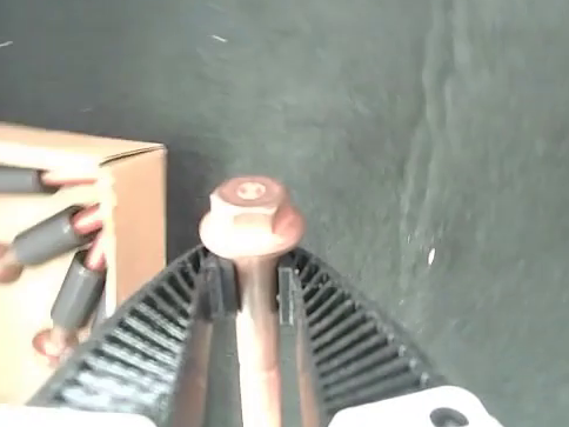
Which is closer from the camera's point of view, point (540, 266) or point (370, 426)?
point (370, 426)

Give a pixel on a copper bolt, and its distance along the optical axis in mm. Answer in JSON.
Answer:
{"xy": [252, 219], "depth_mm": 120}

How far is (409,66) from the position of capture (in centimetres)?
17.9

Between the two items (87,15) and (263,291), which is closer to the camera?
(263,291)

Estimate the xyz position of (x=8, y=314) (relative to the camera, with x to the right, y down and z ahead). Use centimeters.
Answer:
(-13.1, 4.8, 26.4)

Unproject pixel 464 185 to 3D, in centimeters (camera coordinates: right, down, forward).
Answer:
(6.3, -1.0, 18.3)

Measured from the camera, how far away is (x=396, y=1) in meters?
0.175

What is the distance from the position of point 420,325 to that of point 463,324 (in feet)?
0.050

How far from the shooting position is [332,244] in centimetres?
20.3

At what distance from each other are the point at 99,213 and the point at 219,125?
63 mm

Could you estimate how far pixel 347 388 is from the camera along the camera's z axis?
0.288 feet

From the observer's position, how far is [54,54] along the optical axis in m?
0.218

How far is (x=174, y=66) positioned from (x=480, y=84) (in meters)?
0.113

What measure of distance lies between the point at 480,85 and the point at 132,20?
0.132 m

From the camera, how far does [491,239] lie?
185mm

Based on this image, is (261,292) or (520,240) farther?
(520,240)

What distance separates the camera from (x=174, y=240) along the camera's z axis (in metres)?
0.223

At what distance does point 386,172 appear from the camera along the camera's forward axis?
191 mm
